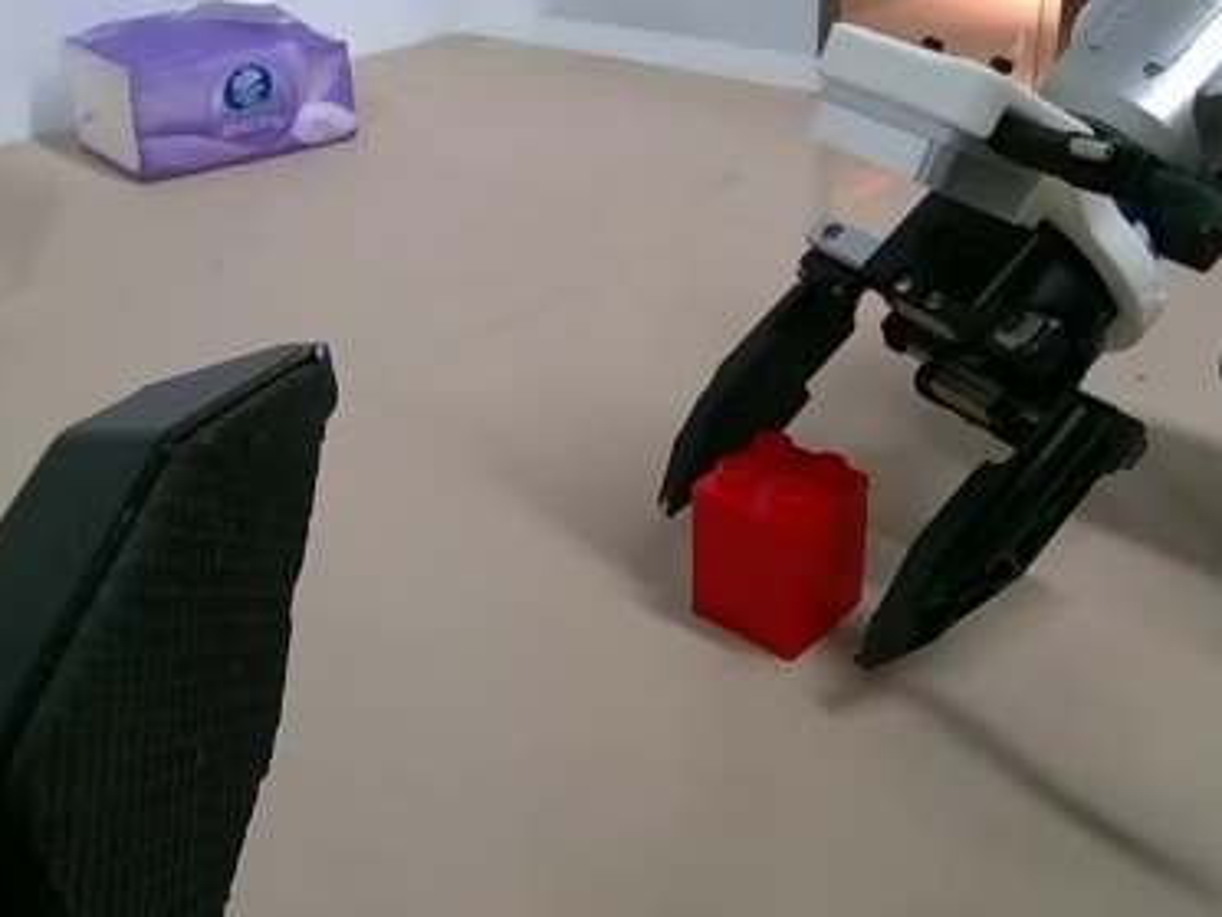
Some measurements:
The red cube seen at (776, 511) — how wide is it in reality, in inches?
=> 1.6 in.
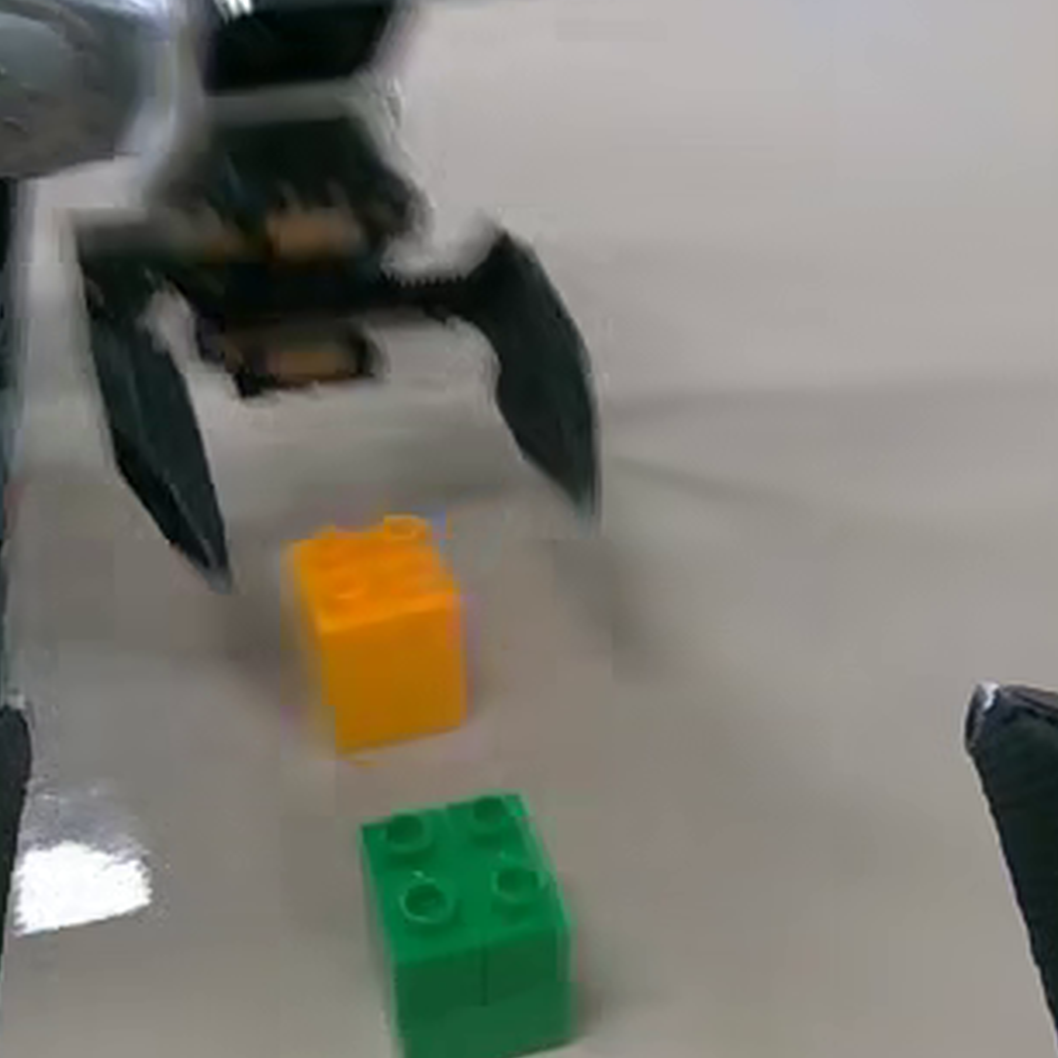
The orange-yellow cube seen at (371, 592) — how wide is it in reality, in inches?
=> 1.3 in.
